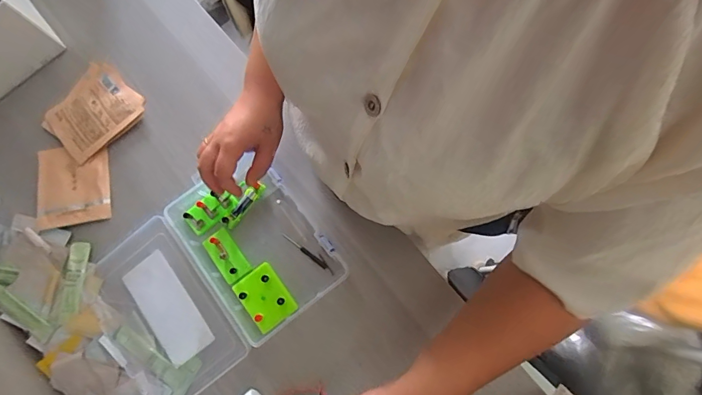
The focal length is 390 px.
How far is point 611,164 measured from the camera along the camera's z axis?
21.8 centimetres

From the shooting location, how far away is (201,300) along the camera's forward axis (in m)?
0.54

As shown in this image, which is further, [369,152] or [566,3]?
[369,152]

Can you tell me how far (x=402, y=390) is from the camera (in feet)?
1.22

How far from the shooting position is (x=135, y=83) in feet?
2.03

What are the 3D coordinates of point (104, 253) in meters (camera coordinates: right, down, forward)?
(-0.353, 0.080, 0.565)

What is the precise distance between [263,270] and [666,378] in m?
0.64

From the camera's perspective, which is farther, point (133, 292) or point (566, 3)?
point (133, 292)

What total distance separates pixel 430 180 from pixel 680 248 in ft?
0.59

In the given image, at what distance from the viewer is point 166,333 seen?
0.54m

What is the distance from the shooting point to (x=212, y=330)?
0.53 meters

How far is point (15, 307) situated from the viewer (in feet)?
1.78

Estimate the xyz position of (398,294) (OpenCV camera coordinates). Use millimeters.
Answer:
(66, 134, 546)

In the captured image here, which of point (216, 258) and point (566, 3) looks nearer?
point (566, 3)

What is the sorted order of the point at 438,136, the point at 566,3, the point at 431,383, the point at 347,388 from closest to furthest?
the point at 566,3 → the point at 438,136 → the point at 431,383 → the point at 347,388

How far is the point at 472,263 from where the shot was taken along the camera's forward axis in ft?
4.32

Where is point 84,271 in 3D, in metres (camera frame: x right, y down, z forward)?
(-0.379, 0.104, 0.559)

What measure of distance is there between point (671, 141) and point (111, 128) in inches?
26.13

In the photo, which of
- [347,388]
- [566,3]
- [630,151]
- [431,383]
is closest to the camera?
[566,3]

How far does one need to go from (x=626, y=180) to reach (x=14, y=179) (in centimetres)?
76.4

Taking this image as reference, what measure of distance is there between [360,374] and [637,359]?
482 mm

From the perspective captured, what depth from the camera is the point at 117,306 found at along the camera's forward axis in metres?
0.56

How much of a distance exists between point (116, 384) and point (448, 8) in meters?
0.60
